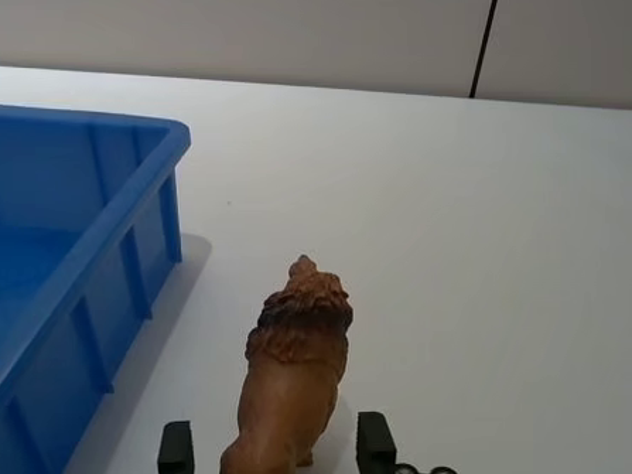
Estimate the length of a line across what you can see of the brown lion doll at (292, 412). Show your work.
True span ~ 3.0 cm
Edge pixels: (239, 401), (329, 420)
Span in the image = sqrt((329 - 239)**2 + (420 - 401)**2) = 92 px
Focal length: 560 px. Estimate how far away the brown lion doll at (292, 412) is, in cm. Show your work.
Distance from the camera = focal length * true span / span in the image = 560 * 3.0 / 92 = 18.3 cm
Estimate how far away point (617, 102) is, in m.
0.490
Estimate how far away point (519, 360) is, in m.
0.252
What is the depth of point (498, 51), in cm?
48.2
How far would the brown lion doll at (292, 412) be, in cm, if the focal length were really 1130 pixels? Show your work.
Distance from the camera = focal length * true span / span in the image = 1130 * 3.0 / 92 = 36.8 cm
